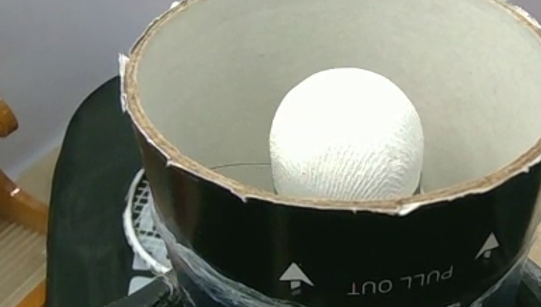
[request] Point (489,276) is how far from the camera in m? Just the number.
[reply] 0.081
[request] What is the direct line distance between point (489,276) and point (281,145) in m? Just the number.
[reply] 0.038
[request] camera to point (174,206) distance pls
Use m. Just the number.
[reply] 0.081
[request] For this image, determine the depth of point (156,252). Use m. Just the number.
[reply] 0.572
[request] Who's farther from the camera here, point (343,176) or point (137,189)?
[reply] point (137,189)
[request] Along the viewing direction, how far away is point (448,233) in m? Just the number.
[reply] 0.071
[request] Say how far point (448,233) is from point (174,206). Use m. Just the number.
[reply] 0.035
